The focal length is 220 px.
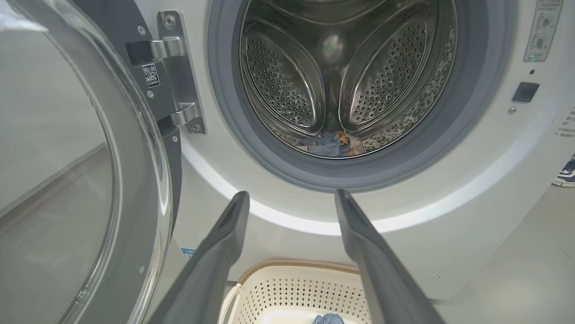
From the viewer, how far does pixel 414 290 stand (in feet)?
0.184

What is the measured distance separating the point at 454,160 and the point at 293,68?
1.222 feet

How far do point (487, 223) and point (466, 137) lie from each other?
0.494ft

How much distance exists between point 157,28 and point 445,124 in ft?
1.153

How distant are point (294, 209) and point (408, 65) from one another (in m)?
0.419

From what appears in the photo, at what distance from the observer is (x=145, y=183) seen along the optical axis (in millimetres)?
168

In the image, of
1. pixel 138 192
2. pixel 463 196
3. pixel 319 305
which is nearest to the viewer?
pixel 138 192

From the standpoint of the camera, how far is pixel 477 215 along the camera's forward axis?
30.9cm

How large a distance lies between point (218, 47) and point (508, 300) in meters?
0.784

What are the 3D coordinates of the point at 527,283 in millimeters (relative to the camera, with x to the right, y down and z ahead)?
(602, 314, 515)

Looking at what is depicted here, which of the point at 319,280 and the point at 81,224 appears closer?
the point at 81,224

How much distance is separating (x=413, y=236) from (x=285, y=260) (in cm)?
22.1

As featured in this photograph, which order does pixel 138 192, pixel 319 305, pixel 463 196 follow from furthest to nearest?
pixel 319 305, pixel 463 196, pixel 138 192

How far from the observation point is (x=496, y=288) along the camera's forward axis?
507mm

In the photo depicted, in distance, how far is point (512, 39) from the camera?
206 millimetres

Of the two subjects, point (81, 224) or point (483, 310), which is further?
point (483, 310)

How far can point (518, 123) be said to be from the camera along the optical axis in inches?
9.80

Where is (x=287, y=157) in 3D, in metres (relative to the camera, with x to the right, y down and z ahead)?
(0.000, -0.001, 0.331)

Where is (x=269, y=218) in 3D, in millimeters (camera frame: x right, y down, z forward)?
(-29, 98, 358)

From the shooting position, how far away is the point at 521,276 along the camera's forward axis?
53.3 cm

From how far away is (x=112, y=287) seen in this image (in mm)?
180

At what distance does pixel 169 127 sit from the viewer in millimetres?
247
